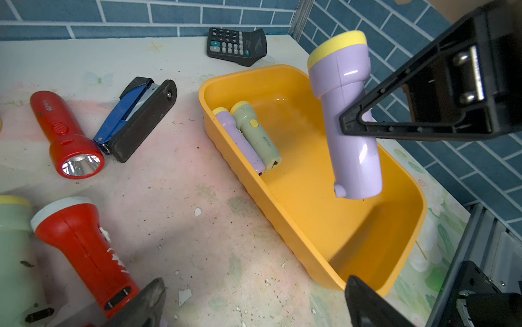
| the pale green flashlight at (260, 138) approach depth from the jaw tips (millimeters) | 229 |
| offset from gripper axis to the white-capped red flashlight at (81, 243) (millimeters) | left 166 and down 45 |
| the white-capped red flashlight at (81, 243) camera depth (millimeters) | 175 |
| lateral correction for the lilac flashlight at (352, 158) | right |
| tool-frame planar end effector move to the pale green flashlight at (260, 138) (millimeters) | right 8 and up 2 |
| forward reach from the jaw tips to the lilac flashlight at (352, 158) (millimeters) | 80 |
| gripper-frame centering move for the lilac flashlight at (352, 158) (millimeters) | right 81 and up 30 |
